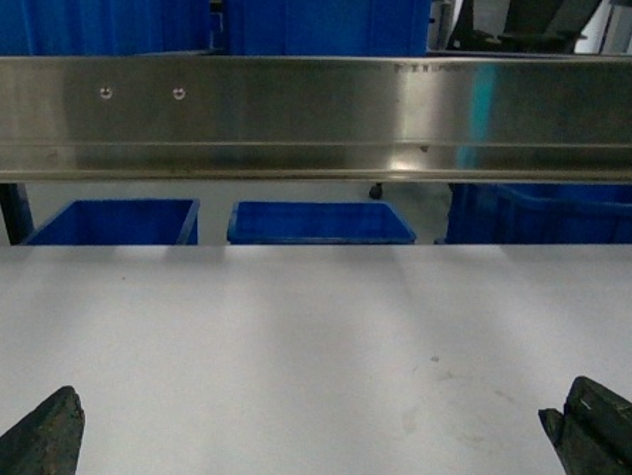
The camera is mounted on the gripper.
Point x=178, y=270 — depth? Use m. Answer: 0.518
What's nearer the camera in this picture, point x=269, y=273 or point x=324, y=33? Answer: point x=269, y=273
Estimate depth: point x=618, y=307. Use m. Answer: 0.498
How much distance separates the camera from point x=465, y=329? Use m. Answer: 0.458
Measure point x=465, y=329 to point x=354, y=221, straight line. Use m. Answer: 1.093
Find the distance between point x=354, y=221 and the camera. Use m. Answer: 1.545
Compute the depth of point x=485, y=290 in camera coordinates. Use m. Answer: 0.511
